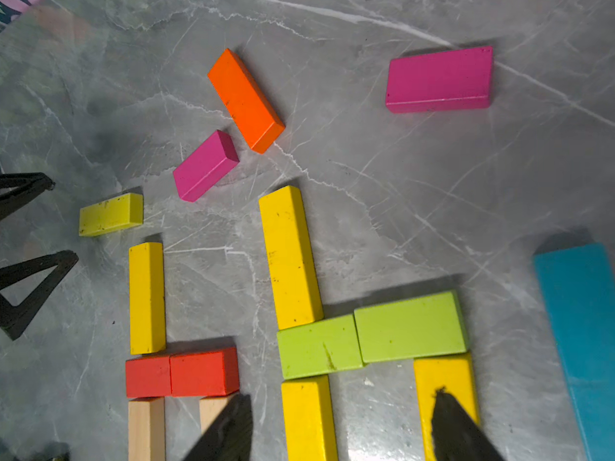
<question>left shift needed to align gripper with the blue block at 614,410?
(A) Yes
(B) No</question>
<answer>(B)</answer>
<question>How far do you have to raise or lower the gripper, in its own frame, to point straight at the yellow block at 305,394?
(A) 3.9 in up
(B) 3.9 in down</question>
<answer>(B)</answer>
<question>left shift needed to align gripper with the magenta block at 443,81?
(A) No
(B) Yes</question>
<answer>(A)</answer>
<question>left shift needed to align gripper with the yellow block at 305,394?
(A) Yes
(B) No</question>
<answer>(A)</answer>
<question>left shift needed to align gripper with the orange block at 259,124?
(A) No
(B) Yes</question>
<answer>(B)</answer>
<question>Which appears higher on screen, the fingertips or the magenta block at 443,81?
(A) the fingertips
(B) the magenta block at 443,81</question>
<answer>(B)</answer>
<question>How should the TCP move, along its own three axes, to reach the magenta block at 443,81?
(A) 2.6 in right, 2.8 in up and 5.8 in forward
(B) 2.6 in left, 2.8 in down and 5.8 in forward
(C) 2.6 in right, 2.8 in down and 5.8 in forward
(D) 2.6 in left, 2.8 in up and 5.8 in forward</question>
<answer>(A)</answer>
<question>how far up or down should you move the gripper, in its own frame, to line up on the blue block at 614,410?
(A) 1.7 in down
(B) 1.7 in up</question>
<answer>(A)</answer>
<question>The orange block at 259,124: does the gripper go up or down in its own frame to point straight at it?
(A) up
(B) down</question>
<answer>(A)</answer>
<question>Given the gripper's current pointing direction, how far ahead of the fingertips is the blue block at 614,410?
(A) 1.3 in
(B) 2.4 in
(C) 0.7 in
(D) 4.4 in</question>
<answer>(A)</answer>
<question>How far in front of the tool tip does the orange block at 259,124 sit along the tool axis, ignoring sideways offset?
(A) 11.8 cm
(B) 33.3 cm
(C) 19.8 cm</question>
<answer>(C)</answer>
